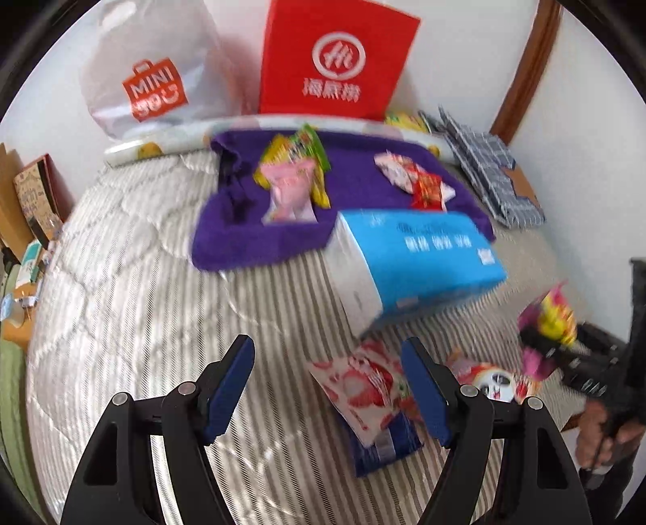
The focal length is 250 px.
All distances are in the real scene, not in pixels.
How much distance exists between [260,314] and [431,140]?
45.0 centimetres

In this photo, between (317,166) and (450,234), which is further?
(317,166)

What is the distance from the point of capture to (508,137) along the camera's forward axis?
0.528 metres

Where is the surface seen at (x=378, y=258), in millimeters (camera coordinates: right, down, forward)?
(35, -11, 167)

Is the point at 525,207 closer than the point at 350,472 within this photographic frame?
No

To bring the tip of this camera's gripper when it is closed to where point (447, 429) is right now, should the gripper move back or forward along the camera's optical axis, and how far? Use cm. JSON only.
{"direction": "back", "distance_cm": 7.2}

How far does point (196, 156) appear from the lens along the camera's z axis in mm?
299

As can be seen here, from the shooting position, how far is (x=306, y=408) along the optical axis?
0.154 m

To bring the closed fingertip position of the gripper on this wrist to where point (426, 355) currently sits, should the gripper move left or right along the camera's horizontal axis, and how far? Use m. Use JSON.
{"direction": "right", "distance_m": 0.041}

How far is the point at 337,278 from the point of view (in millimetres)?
209

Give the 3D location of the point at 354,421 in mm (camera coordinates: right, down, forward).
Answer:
(17, 89, 132)

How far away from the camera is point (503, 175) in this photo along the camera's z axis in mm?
438

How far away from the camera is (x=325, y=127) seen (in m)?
0.331

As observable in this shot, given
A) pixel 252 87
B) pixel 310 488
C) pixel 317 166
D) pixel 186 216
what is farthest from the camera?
pixel 252 87

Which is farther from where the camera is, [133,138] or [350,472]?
[133,138]

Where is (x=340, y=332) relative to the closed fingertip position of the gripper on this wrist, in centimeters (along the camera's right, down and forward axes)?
(1.1, 1.1, 6.2)

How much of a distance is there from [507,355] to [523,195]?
44.0 cm

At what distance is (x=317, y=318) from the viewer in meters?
0.196

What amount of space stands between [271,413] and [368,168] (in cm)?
33.2

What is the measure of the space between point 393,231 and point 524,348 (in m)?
0.161

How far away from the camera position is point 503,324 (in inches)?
9.05

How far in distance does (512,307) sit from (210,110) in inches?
19.72

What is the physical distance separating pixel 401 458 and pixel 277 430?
0.288ft

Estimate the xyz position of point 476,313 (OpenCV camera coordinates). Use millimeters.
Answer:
(164, 42, 234)

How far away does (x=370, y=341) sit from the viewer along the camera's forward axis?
0.602ft

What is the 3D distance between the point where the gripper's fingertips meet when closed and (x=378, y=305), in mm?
44

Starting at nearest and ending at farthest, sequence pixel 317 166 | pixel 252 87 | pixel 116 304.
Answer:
1. pixel 116 304
2. pixel 317 166
3. pixel 252 87
